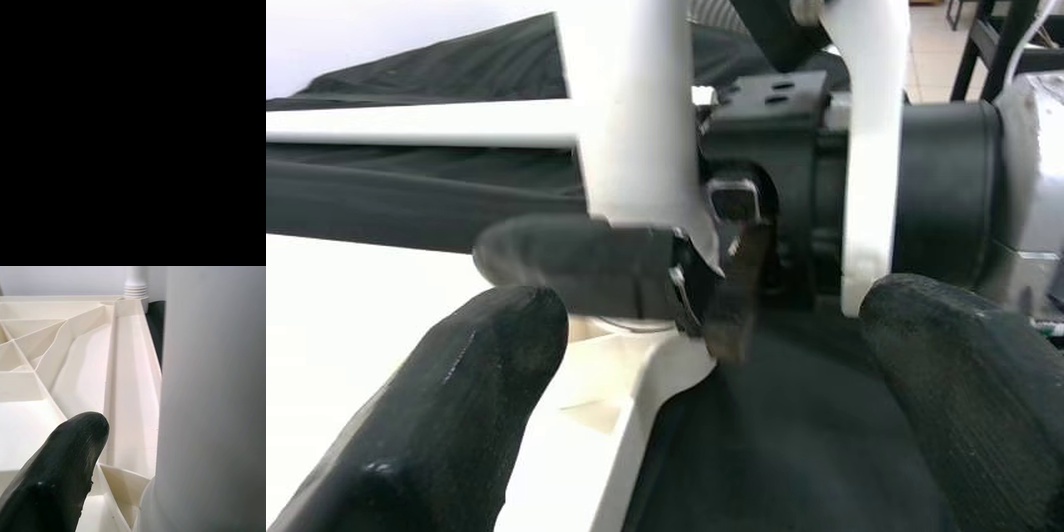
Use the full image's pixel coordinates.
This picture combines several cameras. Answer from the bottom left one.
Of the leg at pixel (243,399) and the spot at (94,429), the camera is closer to the leg at pixel (243,399).
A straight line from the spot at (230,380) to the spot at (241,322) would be 14 millimetres long.
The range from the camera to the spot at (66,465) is 63 millimetres.
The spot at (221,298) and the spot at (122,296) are 470 millimetres apart.
